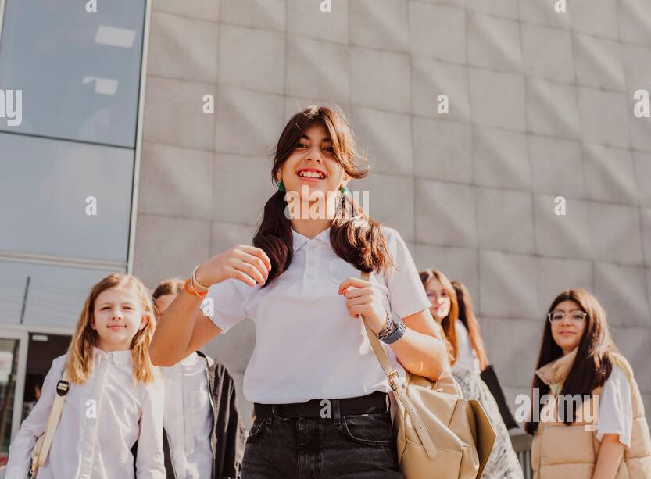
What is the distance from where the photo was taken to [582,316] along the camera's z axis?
3.82 meters

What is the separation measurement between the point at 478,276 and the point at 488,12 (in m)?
4.44

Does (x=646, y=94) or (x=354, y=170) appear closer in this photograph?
(x=354, y=170)

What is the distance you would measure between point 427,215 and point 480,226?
0.87 m

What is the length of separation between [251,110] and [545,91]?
4951mm

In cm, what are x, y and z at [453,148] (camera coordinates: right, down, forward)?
(197, -140, 1298)

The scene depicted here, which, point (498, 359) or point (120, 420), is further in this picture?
point (498, 359)

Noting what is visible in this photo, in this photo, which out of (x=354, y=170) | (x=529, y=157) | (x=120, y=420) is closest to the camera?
(x=354, y=170)

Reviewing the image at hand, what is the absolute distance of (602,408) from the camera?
349 cm

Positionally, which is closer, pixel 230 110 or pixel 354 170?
pixel 354 170

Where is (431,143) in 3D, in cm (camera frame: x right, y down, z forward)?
(160, -146, 1286)

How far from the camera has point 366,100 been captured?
12.7 metres

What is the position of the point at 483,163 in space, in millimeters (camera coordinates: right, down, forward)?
(2439, -1171, 13056)

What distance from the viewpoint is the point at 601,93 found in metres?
14.1

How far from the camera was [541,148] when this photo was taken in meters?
13.4

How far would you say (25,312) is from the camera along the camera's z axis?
1047 cm

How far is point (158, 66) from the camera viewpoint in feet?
38.9

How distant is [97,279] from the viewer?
11.0 m

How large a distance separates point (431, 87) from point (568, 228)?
3.08 metres

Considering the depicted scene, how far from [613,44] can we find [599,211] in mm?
3049

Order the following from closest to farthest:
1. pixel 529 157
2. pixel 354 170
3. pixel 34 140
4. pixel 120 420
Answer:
pixel 354 170
pixel 120 420
pixel 34 140
pixel 529 157

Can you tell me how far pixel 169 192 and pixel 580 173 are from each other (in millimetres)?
6560

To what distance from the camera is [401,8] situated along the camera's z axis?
1325cm
